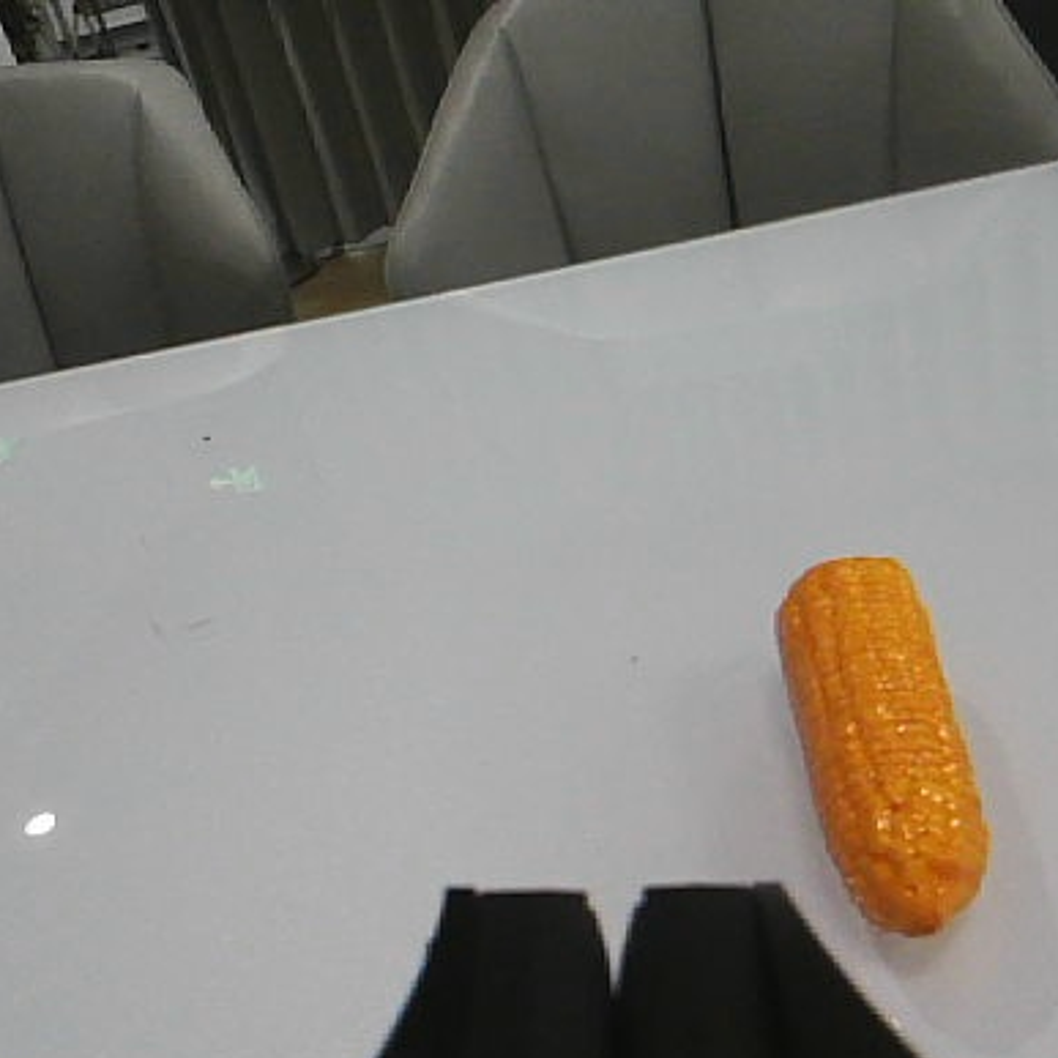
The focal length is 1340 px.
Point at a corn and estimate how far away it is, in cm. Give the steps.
Location: (887, 750)
Endpoints: (808, 765), (959, 727)
Span in pixels = √((959 - 808)² + (765 - 727)²) = 156 px
Physical span ≈ 3.8 cm
Distance from the camera = focal length × physical span / span in pixels = 1340 × 3.8 / 156 = 32.6 cm
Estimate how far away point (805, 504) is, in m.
0.52
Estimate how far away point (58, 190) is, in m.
1.13
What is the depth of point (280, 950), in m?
0.37
